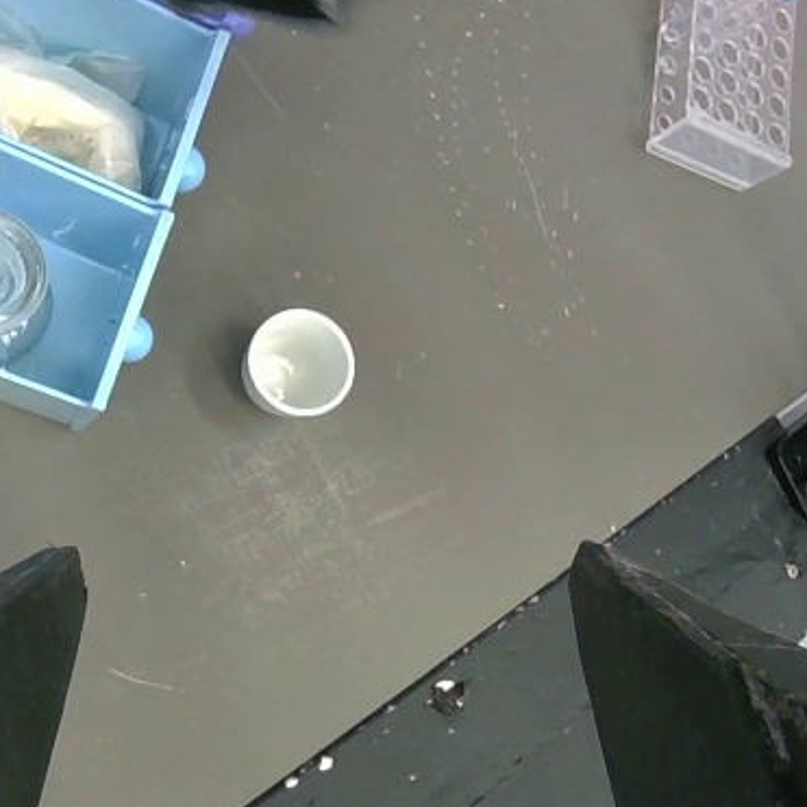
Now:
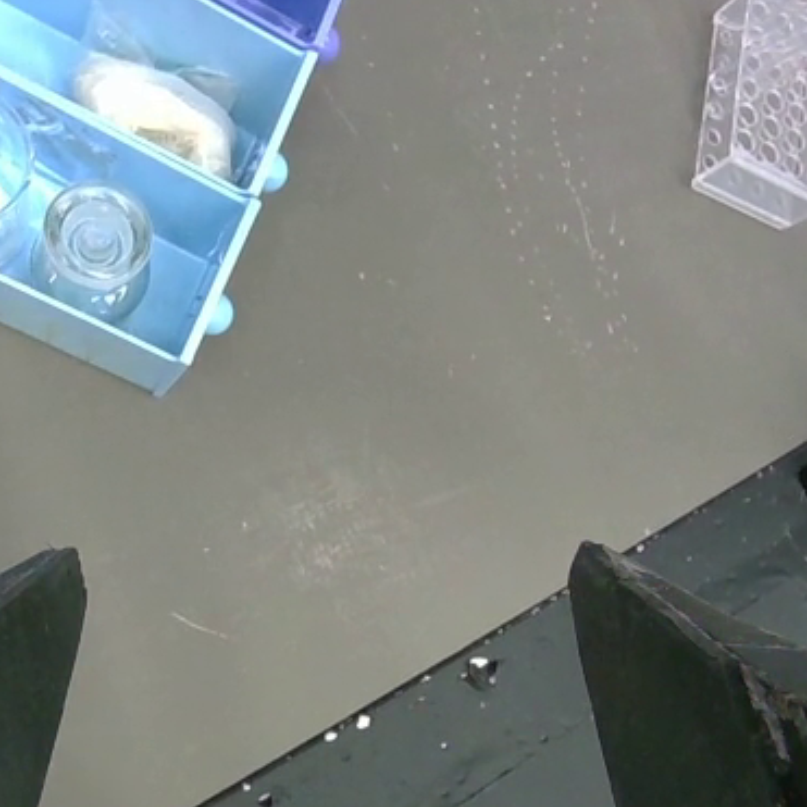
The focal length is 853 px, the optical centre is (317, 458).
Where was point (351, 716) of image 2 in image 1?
[312, 759]
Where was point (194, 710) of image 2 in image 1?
[141, 772]
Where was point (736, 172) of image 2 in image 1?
[692, 133]
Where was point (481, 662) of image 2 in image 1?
[448, 685]
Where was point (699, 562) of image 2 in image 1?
[668, 555]
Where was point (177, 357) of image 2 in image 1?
[89, 402]
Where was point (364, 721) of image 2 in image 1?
[326, 762]
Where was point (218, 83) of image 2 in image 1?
[119, 68]
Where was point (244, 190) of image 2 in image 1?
[155, 200]
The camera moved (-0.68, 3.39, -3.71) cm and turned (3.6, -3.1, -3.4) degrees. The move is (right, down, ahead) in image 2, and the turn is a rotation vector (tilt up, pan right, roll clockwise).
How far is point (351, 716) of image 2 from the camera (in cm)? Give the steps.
Match in image 1: (312, 759)
Lens distortion: small
Corrected for the turn = (312, 759) rotated by (-3.6, 3.1, 3.4) degrees = (339, 821)
Parallax in y = 821 − 716 = 105 px
Pixels from centre = 821 − 458 = 363 px
Depth = (focal length × move down − pixels from centre × move ahead) ÷ parallax = (853 × 3.39 − 363 × (-3.71)) ÷ 105 = (2891.67 − (-1346.73)) ÷ 105 = 4238.4 ÷ 105 = 40.4 cm
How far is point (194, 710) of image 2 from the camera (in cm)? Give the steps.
Match in image 1: (141, 772)
Lens distortion: small
Corrected for the turn = (141, 772) rotated by (-3.6, 3.1, 3.4) degrees = (165, 821)
Parallax in y = 821 − 710 = 111 px
Pixels from centre = 821 − 458 = 363 px
Depth = (focal length × move down − pixels from centre × move ahead) ÷ parallax = (853 × 3.39 − 363 × (-3.71)) ÷ 111 = (2891.67 − (-1346.73)) ÷ 111 = 4238.4 ÷ 111 = 38.2 cm
